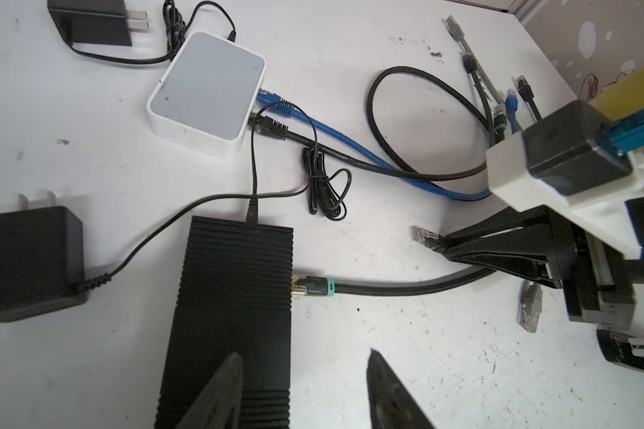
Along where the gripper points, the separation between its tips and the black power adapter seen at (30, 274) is 4.2 centimeters.
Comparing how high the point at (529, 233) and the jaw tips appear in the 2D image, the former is higher.
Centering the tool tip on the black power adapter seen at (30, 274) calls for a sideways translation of 13.3 centimeters left.
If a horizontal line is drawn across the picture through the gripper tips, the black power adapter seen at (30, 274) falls above it.
